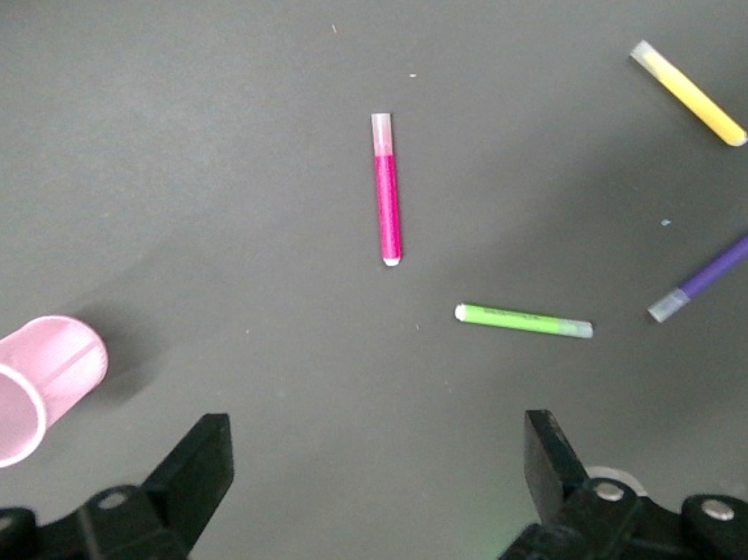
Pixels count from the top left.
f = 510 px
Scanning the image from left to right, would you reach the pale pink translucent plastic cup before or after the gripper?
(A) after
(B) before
(B)
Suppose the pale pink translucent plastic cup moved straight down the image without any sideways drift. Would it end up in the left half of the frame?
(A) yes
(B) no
(A)
